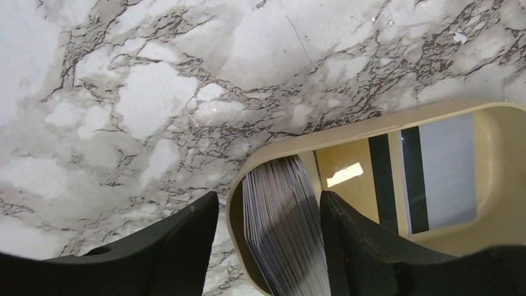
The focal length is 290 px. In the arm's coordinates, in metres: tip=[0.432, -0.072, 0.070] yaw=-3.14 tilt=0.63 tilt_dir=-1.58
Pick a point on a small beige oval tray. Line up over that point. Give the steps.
Small beige oval tray: at (463, 107)
Going straight down, the gripper lands at: (268, 197)
Offset right in the picture ≈ 0.111 m
Offset up in the picture ≈ 0.046 m
Picture right, in the arm's axes = (cos(yaw), sin(yaw)) = (cos(-3.14), sin(-3.14)) = (-1.000, -0.002)
Picture up, in the arm's axes = (-sin(yaw), cos(yaw)) = (0.002, -1.000)
Move = offset right × picture right + offset up × picture up = 0.111 × (-1.000, -0.002) + 0.046 × (0.002, -1.000) = (-0.111, -0.046) m
New position = tip + move = (0.432, -0.072) + (-0.111, -0.046) = (0.321, -0.118) m
Length of the move = √((-0.111)² + (-0.046)²) = 0.120 m
Lined up already (within 0.02 m)? 0.120 ≥ 0.02, so no
